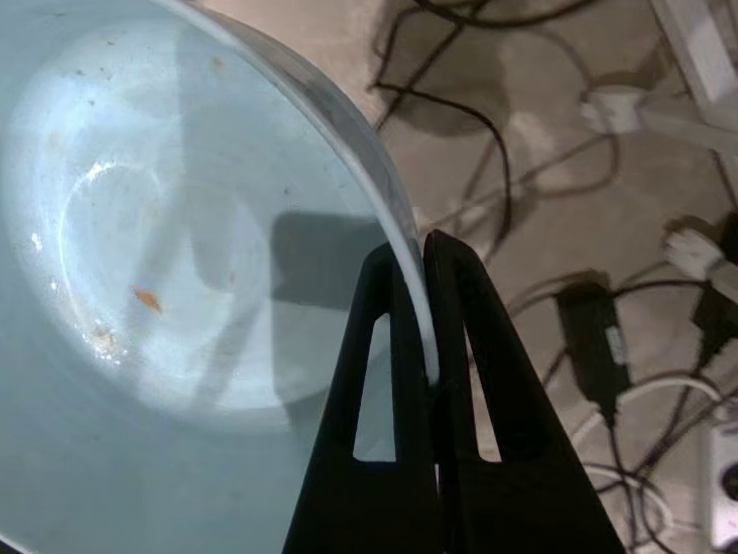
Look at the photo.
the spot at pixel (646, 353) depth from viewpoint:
69 cm
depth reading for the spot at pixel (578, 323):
65 cm
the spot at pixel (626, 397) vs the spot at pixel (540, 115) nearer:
The spot at pixel (540, 115)
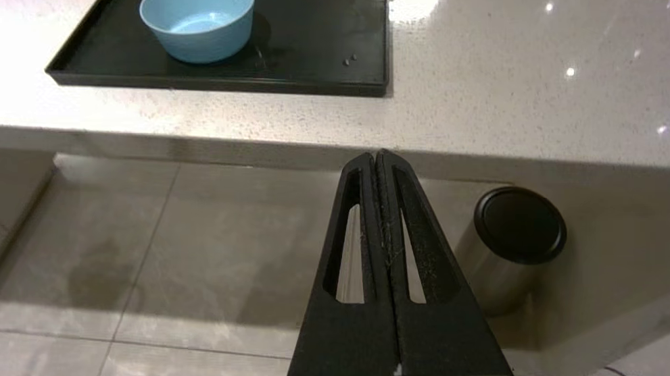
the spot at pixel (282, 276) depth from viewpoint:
125 cm
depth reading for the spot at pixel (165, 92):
46 cm
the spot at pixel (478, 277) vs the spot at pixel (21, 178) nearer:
The spot at pixel (478, 277)
